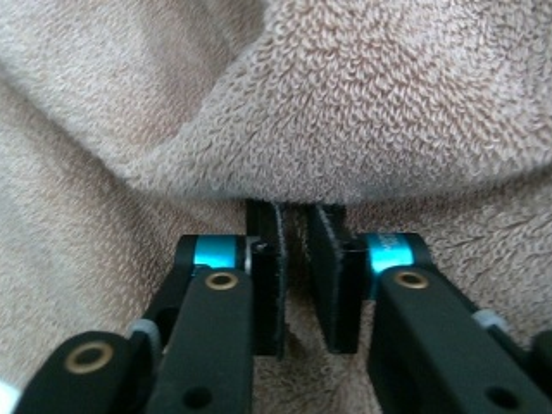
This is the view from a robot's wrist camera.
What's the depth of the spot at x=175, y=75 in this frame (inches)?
4.9 inches
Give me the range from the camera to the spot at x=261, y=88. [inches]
3.2 inches
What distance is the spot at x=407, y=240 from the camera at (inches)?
3.3 inches
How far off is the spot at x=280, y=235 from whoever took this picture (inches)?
3.3 inches
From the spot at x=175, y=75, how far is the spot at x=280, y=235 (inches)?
2.9 inches
